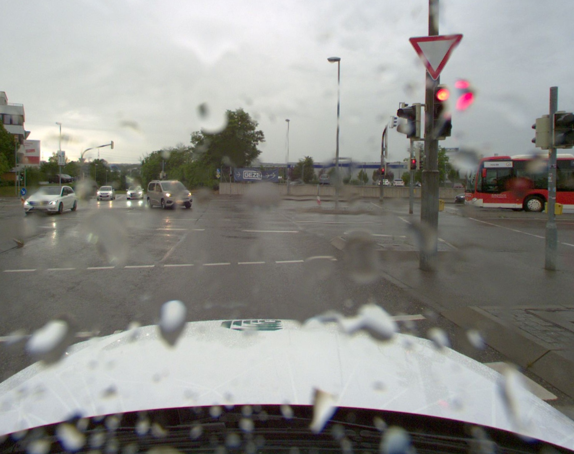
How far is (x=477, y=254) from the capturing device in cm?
862

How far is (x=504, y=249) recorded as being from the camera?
366 inches

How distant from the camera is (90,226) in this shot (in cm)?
1335

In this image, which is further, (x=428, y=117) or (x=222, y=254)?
(x=222, y=254)

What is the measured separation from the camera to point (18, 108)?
55.2 m

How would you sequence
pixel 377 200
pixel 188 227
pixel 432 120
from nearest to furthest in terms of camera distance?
pixel 432 120, pixel 188 227, pixel 377 200

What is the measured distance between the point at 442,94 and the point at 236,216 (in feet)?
37.3

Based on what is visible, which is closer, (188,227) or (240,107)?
(188,227)

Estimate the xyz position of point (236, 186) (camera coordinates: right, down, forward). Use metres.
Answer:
(-6.38, -4.91, 44.52)

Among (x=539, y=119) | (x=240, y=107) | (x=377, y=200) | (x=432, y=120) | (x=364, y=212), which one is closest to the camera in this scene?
(x=432, y=120)

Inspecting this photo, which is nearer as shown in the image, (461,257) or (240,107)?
(461,257)

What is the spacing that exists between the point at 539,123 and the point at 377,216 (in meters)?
9.76

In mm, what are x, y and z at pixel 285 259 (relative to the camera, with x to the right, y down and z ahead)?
(-62, 603, 7339)

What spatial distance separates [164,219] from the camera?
1553 centimetres

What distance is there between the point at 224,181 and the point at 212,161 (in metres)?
4.79

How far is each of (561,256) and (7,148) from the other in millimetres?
64184

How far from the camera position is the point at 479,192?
69.4 feet

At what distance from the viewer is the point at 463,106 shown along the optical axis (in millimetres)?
6383

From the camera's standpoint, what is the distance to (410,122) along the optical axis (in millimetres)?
6409

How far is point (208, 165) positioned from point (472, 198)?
43.0m

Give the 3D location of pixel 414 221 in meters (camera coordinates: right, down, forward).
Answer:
(4.96, -0.30, 15.53)

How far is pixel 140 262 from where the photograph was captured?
23.3ft

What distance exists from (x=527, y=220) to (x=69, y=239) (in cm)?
1063
